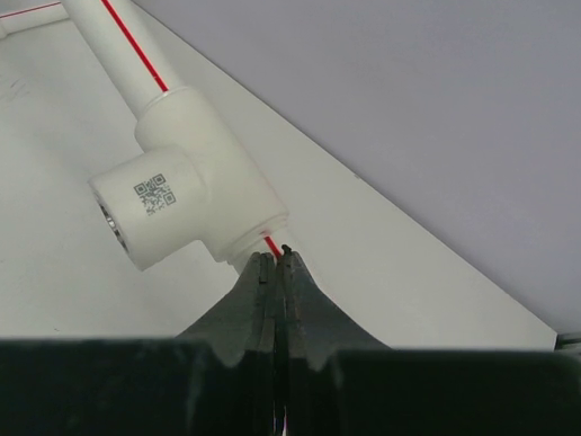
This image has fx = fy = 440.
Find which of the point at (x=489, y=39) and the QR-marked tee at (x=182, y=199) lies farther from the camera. the point at (x=489, y=39)
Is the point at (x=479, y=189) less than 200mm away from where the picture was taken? no
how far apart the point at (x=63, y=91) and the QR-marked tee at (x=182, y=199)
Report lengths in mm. ~523mm
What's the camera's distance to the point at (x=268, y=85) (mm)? ~641mm
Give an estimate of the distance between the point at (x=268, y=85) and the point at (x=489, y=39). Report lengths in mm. ~310mm
